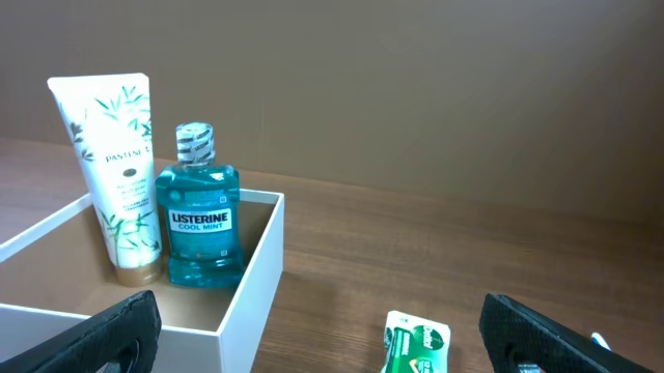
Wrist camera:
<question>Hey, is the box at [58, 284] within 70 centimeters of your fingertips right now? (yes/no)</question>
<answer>Yes</answer>
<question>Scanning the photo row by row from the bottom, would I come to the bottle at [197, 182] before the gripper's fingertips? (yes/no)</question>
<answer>No</answer>
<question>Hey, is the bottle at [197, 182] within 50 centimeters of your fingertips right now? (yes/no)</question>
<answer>Yes</answer>
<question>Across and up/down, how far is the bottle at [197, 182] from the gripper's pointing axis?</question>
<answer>Left by 12.0 centimeters, down by 5.3 centimeters</answer>
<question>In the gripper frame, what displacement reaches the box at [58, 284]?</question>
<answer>Left by 24.3 centimeters, down by 13.4 centimeters, forward by 16.1 centimeters</answer>
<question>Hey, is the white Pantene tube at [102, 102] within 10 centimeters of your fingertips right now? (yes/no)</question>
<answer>No</answer>
